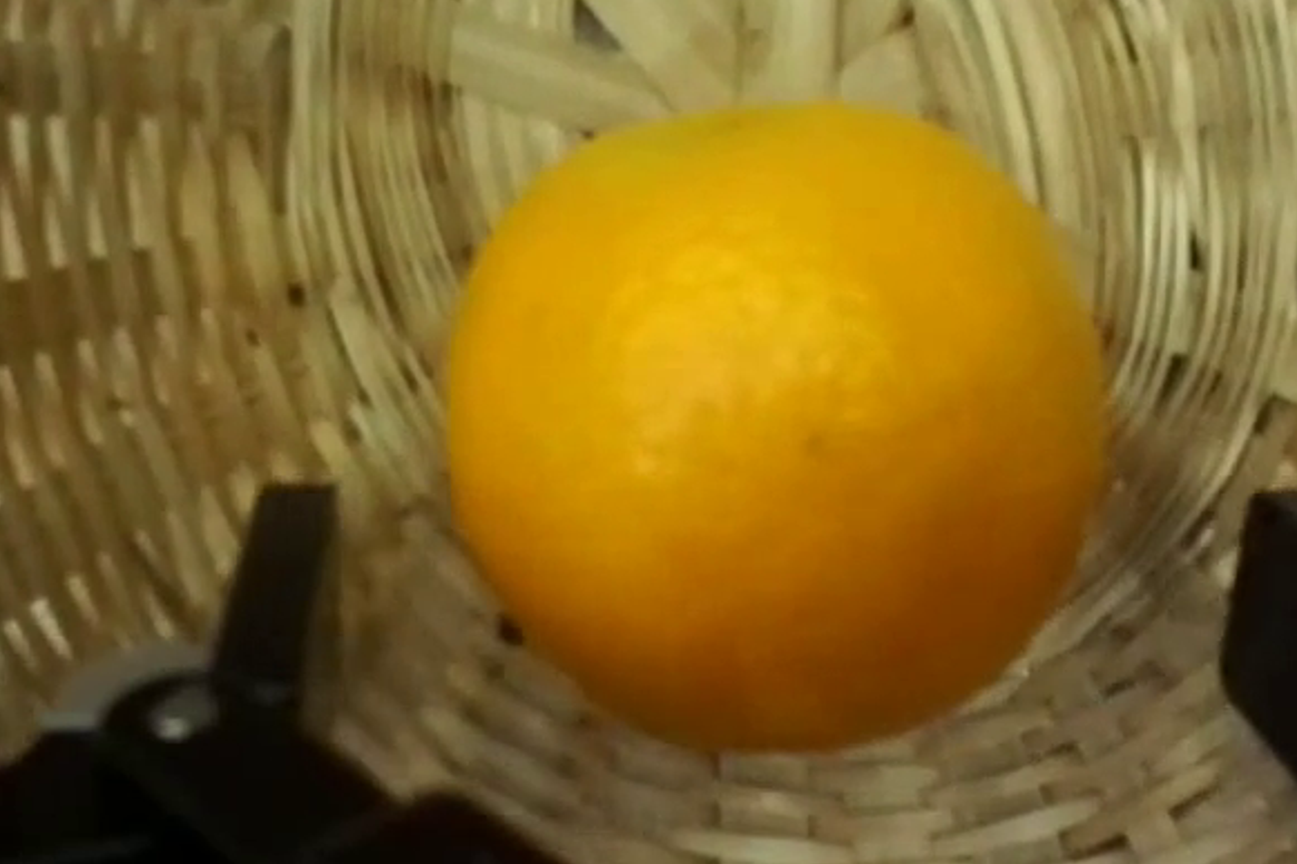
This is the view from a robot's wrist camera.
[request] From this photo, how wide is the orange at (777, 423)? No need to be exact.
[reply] Approximately 5 centimetres.
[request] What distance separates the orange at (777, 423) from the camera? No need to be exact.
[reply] Around 12 centimetres.
